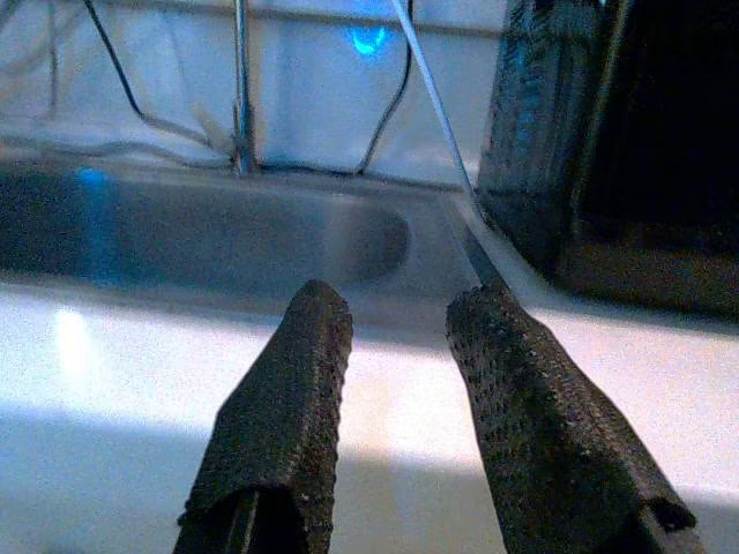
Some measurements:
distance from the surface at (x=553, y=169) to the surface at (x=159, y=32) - 53.3 cm
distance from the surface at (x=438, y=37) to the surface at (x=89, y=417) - 54.9 cm
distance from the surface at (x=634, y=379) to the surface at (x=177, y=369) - 17.4 cm
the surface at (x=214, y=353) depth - 17.2 cm
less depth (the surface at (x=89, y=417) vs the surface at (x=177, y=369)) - The surface at (x=89, y=417)
